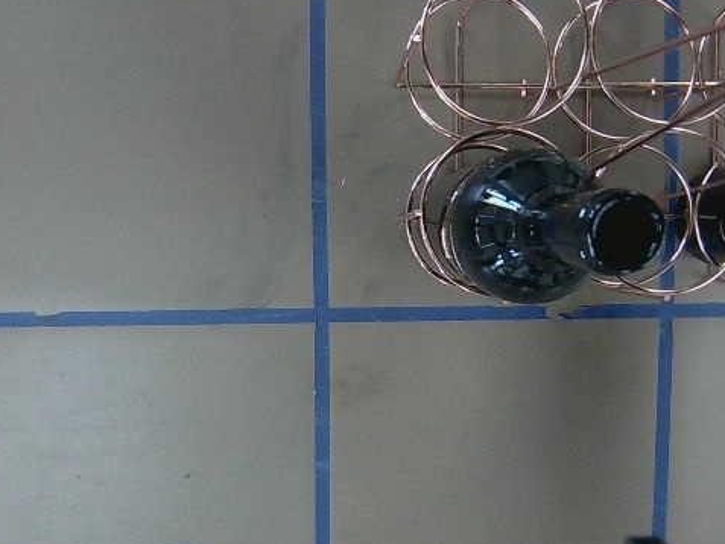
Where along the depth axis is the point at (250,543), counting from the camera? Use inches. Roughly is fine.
19 in
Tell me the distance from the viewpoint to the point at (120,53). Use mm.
460 mm
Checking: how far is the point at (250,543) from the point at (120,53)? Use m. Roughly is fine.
0.34 m
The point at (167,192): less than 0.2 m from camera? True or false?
False
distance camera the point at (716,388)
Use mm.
489 mm
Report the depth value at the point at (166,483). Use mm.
476 mm
